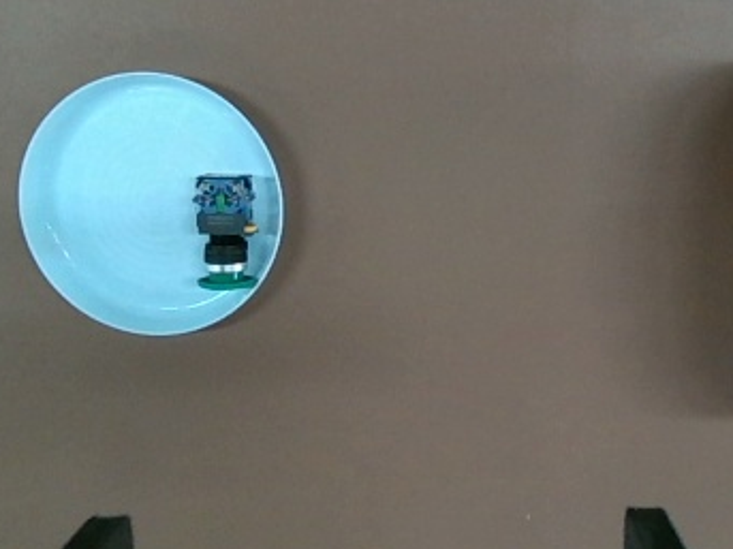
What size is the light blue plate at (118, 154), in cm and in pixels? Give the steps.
Actual size ≈ 18.4 cm
Edge pixels: (151, 73), (151, 334)
Size in the image = 334 - 73 = 261 px
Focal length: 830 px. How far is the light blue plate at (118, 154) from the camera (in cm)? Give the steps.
Depth = focal length × actual size / size in the image = 830 × 18.4 / 261 = 58.5 cm
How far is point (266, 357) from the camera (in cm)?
60.7
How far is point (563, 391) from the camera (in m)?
0.605
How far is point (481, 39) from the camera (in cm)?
56.4
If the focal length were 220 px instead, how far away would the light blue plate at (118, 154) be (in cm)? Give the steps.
Depth = focal length × actual size / size in the image = 220 × 18.4 / 261 = 15.5 cm
